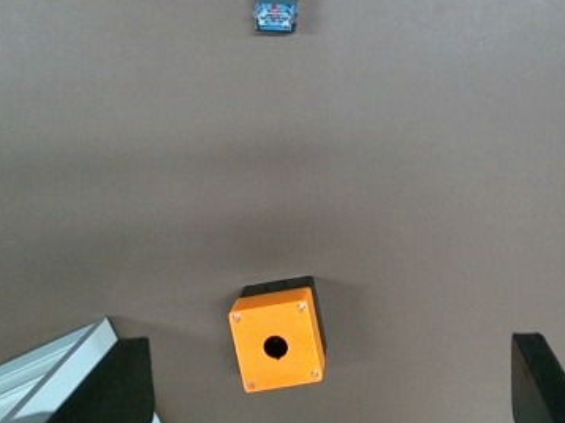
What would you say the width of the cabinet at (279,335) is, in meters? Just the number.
0.079
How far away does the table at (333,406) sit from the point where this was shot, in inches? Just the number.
24.5
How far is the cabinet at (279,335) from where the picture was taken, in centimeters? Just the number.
54.7
